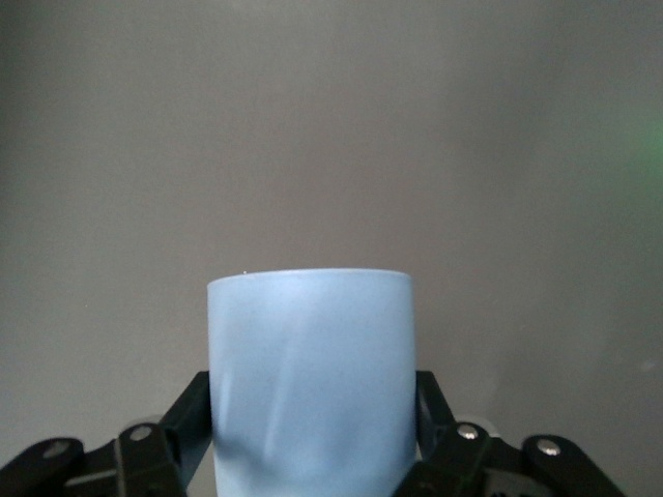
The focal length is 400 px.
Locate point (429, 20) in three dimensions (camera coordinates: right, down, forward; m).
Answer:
(0.104, -0.252, 0.436)

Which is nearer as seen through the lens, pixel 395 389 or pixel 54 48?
pixel 395 389

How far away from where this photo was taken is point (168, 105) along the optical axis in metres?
0.454

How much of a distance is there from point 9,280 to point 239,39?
40.6 centimetres

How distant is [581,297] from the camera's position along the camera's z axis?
48.8 cm

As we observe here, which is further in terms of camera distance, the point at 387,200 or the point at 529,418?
the point at 529,418

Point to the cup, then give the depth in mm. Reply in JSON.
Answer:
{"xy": [311, 378], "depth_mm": 116}

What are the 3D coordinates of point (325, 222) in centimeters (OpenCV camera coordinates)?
(-1.0, -3.3, 47.6)

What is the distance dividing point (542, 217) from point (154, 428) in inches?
18.66

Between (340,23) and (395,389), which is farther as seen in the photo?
(340,23)

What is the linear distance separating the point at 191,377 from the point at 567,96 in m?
0.563

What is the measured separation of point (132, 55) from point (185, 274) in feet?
0.842

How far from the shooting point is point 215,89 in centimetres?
45.1

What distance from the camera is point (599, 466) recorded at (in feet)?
1.729

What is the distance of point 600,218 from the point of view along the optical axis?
18.55 inches

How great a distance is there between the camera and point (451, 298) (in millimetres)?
491

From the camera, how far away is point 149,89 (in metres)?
0.452

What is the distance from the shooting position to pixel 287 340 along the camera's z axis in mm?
116
